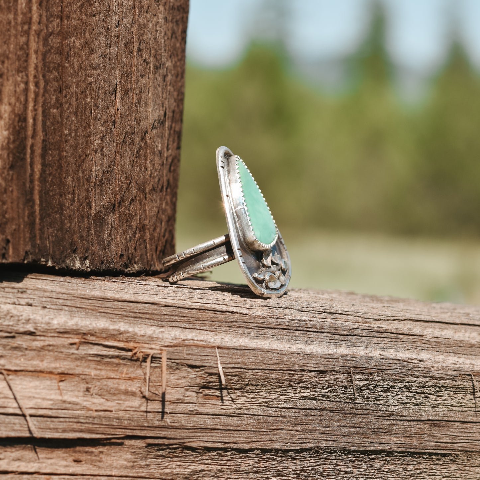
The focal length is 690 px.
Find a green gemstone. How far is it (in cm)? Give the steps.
Location: (256, 207)
Endpoints: (238, 159), (269, 243)
Apparent span = sqrt((269 - 238)^2 + (243 - 159)^2) = 90 px
Actual span: about 2.4 cm
Distance from the camera = focal length * actual span / apparent span = 690 * 2.4 / 90 = 18.4 cm
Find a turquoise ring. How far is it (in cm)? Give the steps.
Location: (241, 235)
Endpoints: (225, 146), (254, 292)
Apparent span = sqrt((254 - 225)^2 + (292 - 146)^2) = 149 px
Actual span: about 3.8 cm
Distance from the camera = focal length * actual span / apparent span = 690 * 3.8 / 149 = 17.6 cm
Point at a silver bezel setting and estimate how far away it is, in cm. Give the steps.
Location: (245, 236)
Endpoints: (216, 150), (275, 296)
Apparent span = sqrt((275 - 216)^2 + (296 - 150)^2) = 157 px
Actual span: about 4.0 cm
Distance from the camera = focal length * actual span / apparent span = 690 * 4.0 / 157 = 17.6 cm
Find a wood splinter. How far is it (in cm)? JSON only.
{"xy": [163, 371], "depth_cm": 14.4}
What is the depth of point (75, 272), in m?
0.15
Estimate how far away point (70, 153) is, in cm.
14.8
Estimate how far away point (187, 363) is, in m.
0.15
